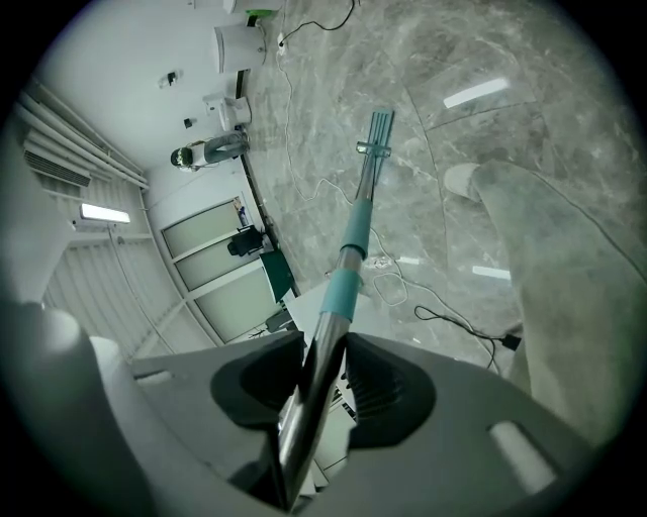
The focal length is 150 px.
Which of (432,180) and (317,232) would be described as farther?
(317,232)

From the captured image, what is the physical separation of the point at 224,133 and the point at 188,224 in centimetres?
220.0

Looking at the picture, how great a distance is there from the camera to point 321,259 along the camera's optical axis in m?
1.665

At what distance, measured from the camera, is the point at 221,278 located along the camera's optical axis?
332.6 cm

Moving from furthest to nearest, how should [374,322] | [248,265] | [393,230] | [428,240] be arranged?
[248,265] → [374,322] → [393,230] → [428,240]

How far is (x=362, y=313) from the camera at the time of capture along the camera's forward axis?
3.667 feet

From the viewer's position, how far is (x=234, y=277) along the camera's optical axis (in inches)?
136.07

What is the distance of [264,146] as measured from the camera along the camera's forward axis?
175.6cm

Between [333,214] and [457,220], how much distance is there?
32.26 inches

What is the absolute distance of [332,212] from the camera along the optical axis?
3.681 ft

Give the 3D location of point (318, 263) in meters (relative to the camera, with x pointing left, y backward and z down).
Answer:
(0.069, -1.798, 0.067)

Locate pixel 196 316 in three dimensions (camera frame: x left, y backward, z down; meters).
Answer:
(3.249, -3.051, 1.504)

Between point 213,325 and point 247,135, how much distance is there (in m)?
4.501

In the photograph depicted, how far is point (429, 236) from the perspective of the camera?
1.870 feet

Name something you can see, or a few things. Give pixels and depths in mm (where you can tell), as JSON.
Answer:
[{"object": "metal pole", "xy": [321, 347], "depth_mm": 96}, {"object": "teal collar", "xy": [343, 288], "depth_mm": 110}, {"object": "floor", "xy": [504, 60]}]

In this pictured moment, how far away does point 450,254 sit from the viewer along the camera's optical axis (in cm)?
51.5

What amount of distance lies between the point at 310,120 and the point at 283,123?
514 millimetres

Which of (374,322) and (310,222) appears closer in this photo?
(374,322)
